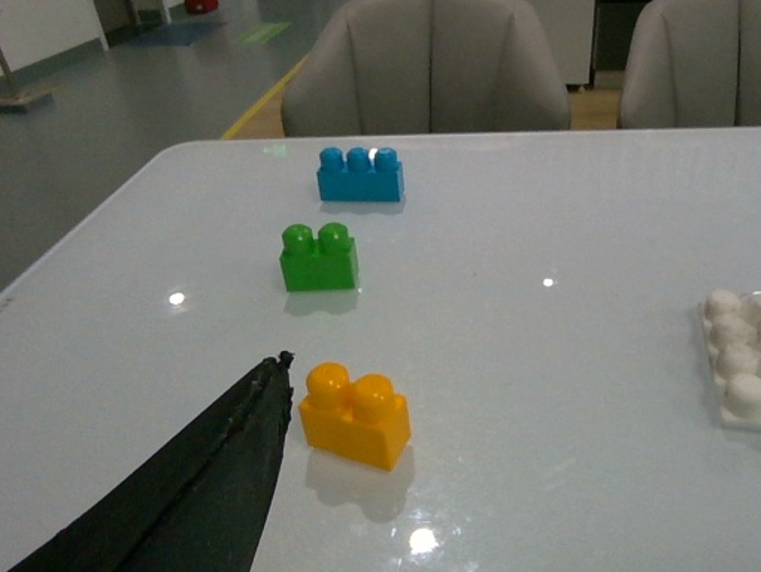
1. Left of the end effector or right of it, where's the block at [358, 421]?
Left.
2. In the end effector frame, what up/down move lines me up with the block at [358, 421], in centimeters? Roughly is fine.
Down: 22 cm.
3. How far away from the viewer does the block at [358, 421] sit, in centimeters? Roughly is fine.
37 cm.
